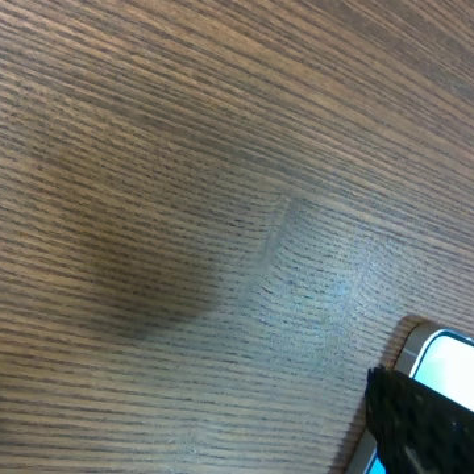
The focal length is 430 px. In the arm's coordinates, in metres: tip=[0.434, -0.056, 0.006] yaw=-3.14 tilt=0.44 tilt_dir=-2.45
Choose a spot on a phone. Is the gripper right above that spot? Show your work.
Phone: pixel (469, 370)
Where the gripper would land: (145, 350)
Offset right in the picture ≈ 0.121 m
Offset up in the picture ≈ -0.023 m
Picture right, in the arm's axes = (cos(yaw), sin(yaw)) = (cos(-3.14), sin(-3.14)) = (-1.000, -0.002)
Picture up, in the arm's axes = (-sin(yaw), cos(yaw)) = (0.002, -1.000)
Move = offset right × picture right + offset up × picture up = 0.121 × (-1.000, -0.002) + (-0.023) × (0.002, -1.000) = (-0.121, 0.023) m
New position = tip + move = (0.434, -0.056) + (-0.121, 0.023) = (0.313, -0.033) m
Length of the move = √((-0.121)² + 0.023²) = 0.123 m
Lined up (within 0.02 m)? 0.123 ≥ 0.02, so no
